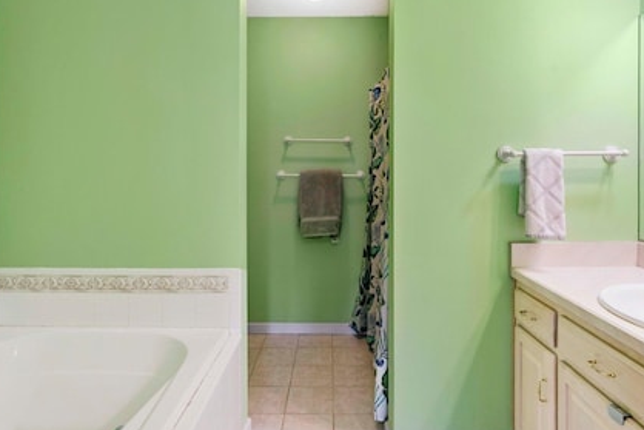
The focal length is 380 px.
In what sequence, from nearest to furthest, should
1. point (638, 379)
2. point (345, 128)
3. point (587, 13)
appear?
point (638, 379) → point (587, 13) → point (345, 128)

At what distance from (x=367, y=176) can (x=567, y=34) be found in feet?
5.03

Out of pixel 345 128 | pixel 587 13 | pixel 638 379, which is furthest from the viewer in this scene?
pixel 345 128

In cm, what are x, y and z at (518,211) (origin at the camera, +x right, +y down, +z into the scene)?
(82, -2, 158)

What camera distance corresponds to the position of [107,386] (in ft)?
4.98

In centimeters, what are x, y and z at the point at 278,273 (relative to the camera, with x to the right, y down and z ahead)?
(-32, 42, 293)

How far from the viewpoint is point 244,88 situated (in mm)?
1650

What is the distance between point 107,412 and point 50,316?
50 cm

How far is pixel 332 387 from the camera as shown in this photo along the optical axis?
2.28 meters

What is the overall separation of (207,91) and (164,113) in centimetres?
20

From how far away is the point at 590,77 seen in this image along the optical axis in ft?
5.09

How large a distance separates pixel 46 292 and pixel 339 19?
7.93ft

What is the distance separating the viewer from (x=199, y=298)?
5.47 ft

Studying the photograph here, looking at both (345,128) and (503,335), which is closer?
(503,335)

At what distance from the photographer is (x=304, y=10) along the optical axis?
8.43 ft

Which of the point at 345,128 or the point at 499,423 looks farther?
the point at 345,128

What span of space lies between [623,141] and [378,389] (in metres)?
1.55

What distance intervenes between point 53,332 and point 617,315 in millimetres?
1995

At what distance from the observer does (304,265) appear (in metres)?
2.92

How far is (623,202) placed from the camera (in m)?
1.61

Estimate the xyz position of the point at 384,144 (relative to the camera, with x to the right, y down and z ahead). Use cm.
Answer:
(35, -41, 211)

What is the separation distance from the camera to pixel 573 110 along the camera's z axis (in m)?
1.57

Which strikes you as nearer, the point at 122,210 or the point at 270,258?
the point at 122,210
